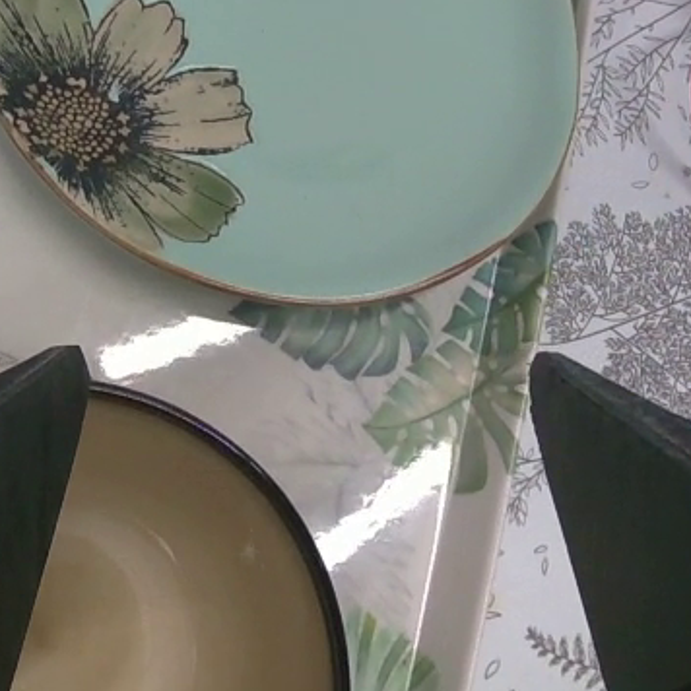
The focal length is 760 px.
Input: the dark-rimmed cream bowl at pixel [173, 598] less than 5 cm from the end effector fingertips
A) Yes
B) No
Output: B
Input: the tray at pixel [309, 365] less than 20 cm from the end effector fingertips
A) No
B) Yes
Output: B
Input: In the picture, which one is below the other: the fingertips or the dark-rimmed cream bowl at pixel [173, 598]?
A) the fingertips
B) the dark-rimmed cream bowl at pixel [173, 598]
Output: B
